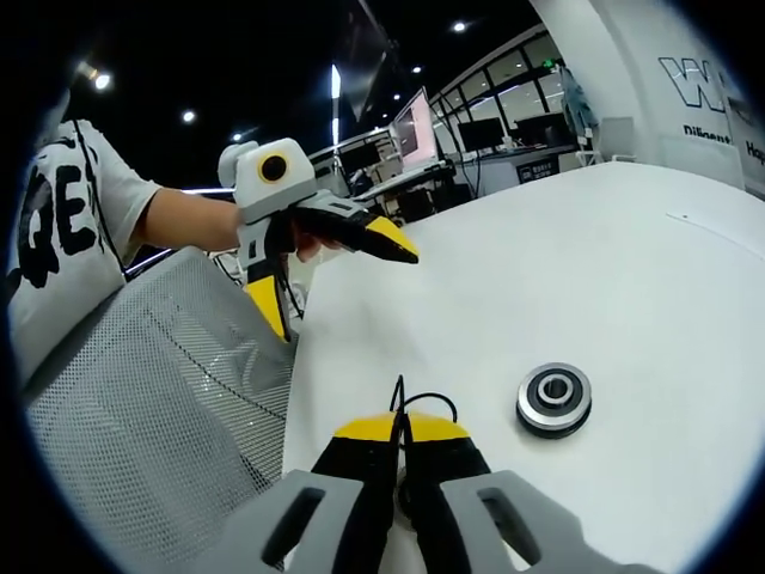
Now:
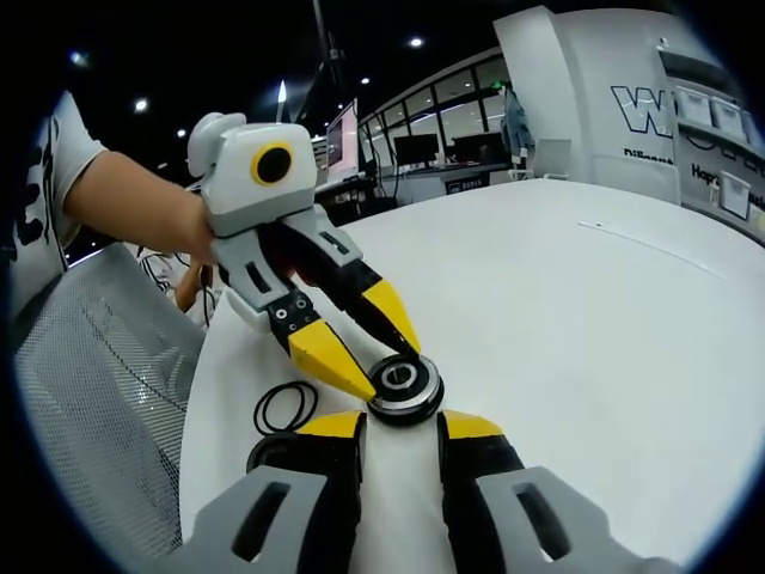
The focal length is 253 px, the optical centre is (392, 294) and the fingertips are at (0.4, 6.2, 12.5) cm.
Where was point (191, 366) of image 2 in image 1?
[267, 358]
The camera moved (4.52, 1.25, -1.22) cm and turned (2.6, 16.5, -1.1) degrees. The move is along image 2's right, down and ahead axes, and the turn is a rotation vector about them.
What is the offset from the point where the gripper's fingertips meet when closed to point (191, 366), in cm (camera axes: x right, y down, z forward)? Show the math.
In image 1: (267, 358)
Lens distortion: too large to triangulate
Depth by eye ~ 21.5 cm
Right of the camera ~ -23.1 cm
Down from the camera ~ 8.4 cm
Offset = (right, down, depth) - fingertips = (-23.1, 8.4, 21.5) - (0.4, 6.2, 12.5) = (-23.5, 2.2, 9.0) cm
Between the fingers? no
